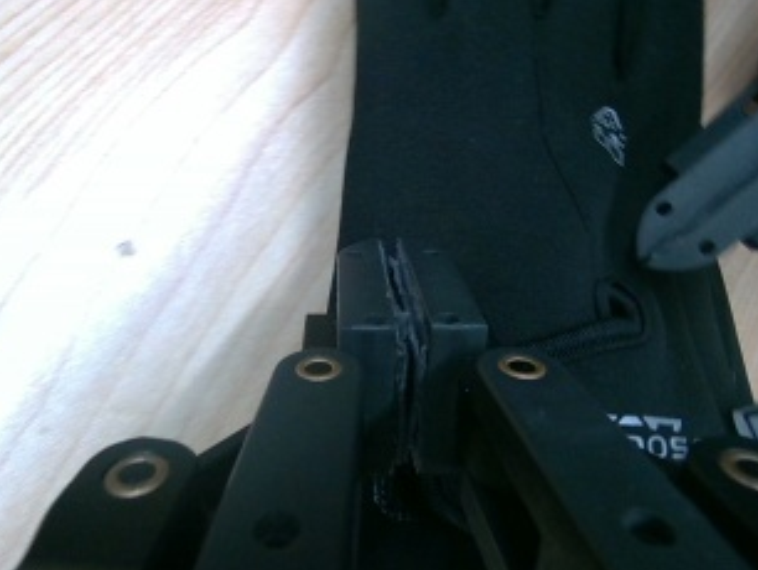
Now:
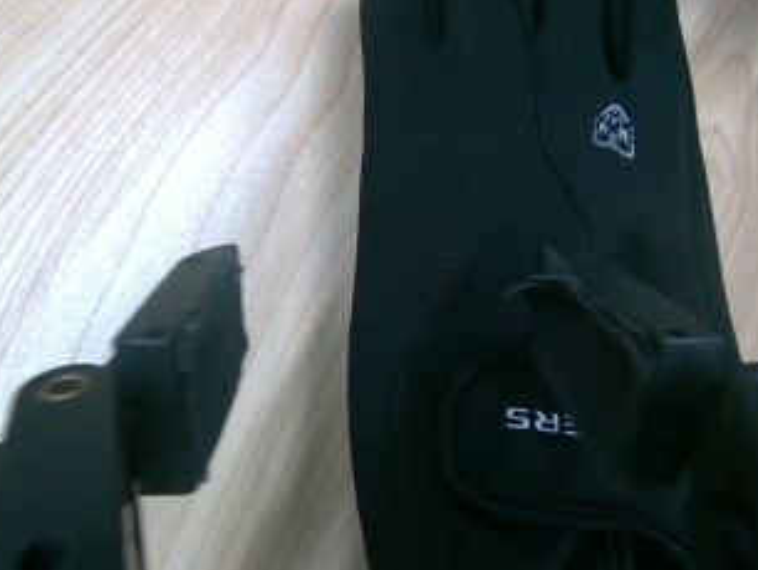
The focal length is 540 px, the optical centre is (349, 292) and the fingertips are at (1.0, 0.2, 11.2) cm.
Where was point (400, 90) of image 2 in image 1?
[392, 74]
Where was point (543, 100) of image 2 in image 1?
[547, 91]
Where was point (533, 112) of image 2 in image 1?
[536, 103]
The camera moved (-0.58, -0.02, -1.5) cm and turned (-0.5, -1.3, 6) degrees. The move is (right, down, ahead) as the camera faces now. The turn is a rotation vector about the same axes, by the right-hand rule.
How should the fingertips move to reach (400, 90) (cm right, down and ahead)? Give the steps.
In image 1: (392, 74)
Lens distortion: small
Without the rotation = (392, 74) rotated by (0.5, 1.3, -6) degrees = (381, 64)
Shift in y = 64 - 90 = -26 px
Pixels from centre = 64 - 292 = -228 px
Depth = (focal length · move down - pixels from centre · move ahead) / shift = (540 · (-0.02) - (-228) · (-1.5)) / (-26) = (-10.8 - 342) / (-26) = -352.8 / (-26) = 13.6 cm
Right of the camera = (x - centre x) · depth / focal length = (400 - 349) · 13.6 / 540 = 1.3 cm
Down from the camera = (y - centre y) · depth / focal length = (90 - 292) · 13.6 / 540 = -5.1 cm
From the fingertips = (right, down, depth) - fingertips = (1.3, -5.1, 13.6) - (1.0, 0.2, 11.2) = (0.3, -5.3, 2.4) cm
Is that point where the fingertips would close? no
